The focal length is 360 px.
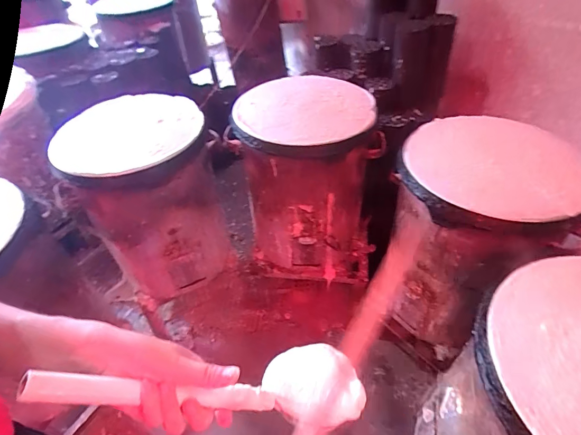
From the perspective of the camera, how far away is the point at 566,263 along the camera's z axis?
1.918ft

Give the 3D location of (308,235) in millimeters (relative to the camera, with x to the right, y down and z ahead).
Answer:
(53, 53, 1054)

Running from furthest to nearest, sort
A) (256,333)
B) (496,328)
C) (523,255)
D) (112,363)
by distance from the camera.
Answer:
(256,333) > (523,255) > (496,328) > (112,363)

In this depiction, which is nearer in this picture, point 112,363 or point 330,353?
point 112,363

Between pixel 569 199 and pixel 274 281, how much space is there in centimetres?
101.3

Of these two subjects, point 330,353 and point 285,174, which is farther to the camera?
point 285,174

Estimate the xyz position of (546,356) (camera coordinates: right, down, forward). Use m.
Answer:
(0.343, 0.187, 0.484)

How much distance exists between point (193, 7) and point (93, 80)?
92.9cm

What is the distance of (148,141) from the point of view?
0.892 metres

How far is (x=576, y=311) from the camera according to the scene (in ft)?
1.705

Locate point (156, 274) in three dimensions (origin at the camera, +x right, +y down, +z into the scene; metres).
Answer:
(-0.385, 0.165, 1.036)

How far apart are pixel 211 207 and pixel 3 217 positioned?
0.495m

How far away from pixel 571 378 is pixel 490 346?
9.5 centimetres

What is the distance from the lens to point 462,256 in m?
0.769

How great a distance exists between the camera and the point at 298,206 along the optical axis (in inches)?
39.29

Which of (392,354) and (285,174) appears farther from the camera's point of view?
(392,354)

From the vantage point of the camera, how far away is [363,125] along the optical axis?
2.850ft

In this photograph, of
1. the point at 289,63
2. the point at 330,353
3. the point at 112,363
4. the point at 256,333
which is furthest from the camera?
the point at 289,63

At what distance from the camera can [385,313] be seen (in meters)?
1.060

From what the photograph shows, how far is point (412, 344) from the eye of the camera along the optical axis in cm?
116.4

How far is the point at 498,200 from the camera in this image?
0.690 meters

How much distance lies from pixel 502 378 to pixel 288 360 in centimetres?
28.3

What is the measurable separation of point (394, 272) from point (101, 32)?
248.3 centimetres
